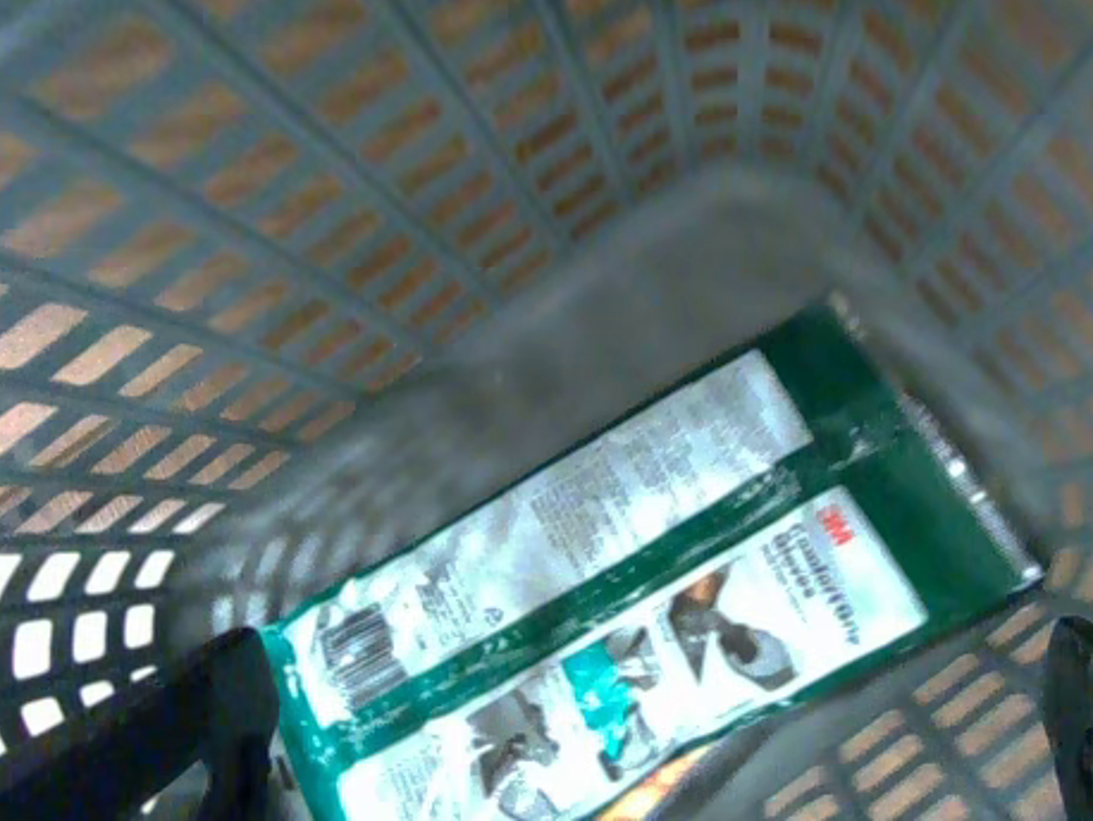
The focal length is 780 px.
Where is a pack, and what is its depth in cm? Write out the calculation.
Location: (612, 569)
Edges: (545, 468), (706, 739)
Apparent size = sqrt((706 - 545)^2 + (739 - 468)^2) = 315 px
Real size: about 13.1 cm
Depth = focal length * real size / apparent size = 780 * 13.1 / 315 = 32.4 cm
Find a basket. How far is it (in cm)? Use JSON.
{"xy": [612, 127], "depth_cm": 27.9}
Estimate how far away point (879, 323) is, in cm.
33.5
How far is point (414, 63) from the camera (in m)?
0.202
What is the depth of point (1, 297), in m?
0.184
